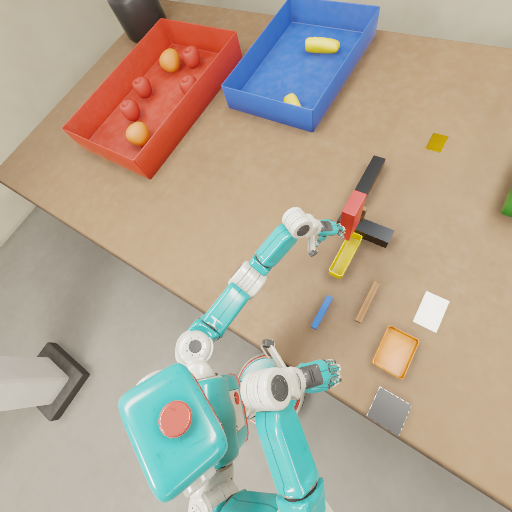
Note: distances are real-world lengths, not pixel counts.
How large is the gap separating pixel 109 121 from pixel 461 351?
6.589ft

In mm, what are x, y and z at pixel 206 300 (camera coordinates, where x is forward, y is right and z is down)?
(1119, -198, 178)

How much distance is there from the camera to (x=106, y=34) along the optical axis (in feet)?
8.486

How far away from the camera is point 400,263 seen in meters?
1.019

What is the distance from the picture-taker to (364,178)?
1118 mm

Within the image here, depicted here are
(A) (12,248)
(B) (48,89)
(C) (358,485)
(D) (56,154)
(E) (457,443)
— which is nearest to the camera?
(E) (457,443)

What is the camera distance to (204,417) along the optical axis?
0.391m

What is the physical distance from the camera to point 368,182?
1108 millimetres

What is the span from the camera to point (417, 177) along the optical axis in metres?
1.127

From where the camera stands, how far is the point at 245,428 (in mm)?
738

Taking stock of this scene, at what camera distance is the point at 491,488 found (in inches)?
29.80

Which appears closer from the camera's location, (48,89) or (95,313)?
(95,313)

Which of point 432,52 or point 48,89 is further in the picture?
point 48,89

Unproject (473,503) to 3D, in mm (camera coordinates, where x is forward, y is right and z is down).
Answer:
(1345, 1046, 1190)

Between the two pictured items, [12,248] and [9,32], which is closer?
[9,32]

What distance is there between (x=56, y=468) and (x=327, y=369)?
2.233m

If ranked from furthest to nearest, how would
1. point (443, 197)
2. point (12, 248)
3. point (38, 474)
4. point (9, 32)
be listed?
1. point (12, 248)
2. point (9, 32)
3. point (38, 474)
4. point (443, 197)

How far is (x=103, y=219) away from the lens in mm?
1383

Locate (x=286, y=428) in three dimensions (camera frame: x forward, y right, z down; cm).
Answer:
(39.3, 4.3, 24.2)

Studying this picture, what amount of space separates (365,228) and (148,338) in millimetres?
1651

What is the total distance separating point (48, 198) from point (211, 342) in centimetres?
143.5

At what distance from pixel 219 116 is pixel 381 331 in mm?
1286

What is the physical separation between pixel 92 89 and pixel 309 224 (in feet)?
6.284
